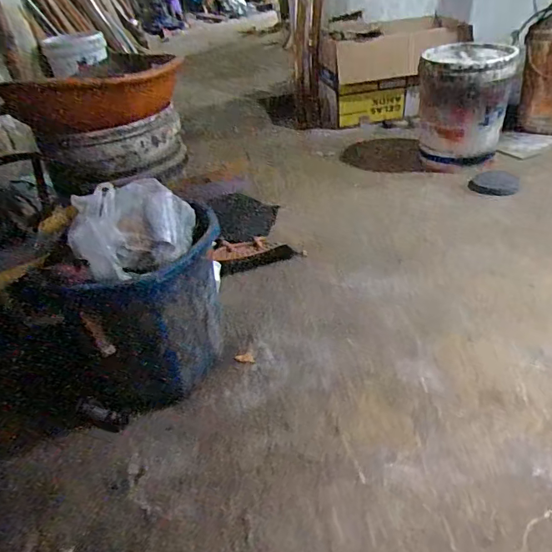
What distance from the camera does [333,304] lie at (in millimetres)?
1092

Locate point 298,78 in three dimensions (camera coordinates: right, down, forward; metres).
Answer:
(0.096, -0.860, 2.072)

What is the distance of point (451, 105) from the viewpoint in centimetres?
145.3

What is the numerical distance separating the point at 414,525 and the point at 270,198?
3.398ft

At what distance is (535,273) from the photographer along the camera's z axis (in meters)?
1.120

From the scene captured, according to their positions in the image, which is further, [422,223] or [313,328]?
[422,223]

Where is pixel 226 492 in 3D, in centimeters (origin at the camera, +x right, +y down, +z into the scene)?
(-8.0, 34.9, 76.6)

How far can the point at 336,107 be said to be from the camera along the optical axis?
204.4 centimetres

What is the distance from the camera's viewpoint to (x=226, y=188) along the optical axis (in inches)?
52.15

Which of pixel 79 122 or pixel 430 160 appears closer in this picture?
pixel 79 122

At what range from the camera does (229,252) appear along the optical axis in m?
1.304

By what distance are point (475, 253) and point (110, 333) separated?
922mm

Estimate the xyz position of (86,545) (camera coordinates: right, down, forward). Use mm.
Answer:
(-282, 402, 707)

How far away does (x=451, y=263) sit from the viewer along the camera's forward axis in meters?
1.197

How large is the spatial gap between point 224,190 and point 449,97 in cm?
75.4

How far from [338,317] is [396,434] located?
1.036 feet

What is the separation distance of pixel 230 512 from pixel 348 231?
34.38 inches

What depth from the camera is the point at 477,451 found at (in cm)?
76.5

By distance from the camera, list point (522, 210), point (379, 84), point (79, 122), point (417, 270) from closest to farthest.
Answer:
point (79, 122), point (417, 270), point (522, 210), point (379, 84)

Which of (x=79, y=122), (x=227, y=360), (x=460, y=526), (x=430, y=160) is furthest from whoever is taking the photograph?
(x=430, y=160)

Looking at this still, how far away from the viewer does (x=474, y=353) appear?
948mm

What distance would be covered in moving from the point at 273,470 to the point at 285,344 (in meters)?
0.297

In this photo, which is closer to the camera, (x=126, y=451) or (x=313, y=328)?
(x=126, y=451)
